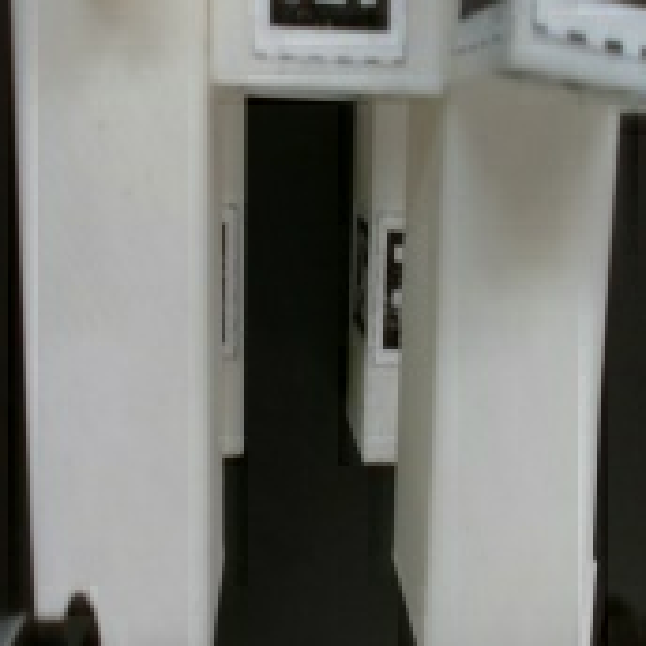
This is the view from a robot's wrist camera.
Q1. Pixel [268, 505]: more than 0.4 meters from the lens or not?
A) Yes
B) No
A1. B

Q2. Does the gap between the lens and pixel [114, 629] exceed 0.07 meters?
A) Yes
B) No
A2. A

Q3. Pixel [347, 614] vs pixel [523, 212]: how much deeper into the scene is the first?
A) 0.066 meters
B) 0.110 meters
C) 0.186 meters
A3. B

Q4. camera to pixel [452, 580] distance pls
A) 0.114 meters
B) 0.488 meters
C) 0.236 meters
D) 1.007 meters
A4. A

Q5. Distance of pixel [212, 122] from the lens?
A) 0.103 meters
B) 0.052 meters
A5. A

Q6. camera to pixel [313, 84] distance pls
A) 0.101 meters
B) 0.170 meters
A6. A

